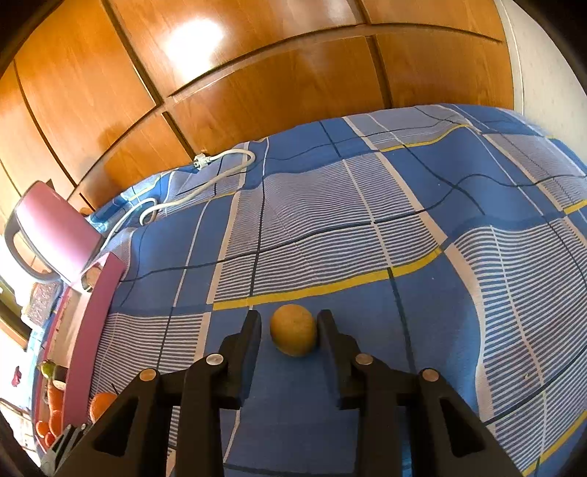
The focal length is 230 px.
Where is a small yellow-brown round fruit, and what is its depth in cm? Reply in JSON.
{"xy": [294, 330], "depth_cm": 10.4}
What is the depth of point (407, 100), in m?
0.296
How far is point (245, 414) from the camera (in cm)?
9.7
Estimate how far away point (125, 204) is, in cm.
42.4
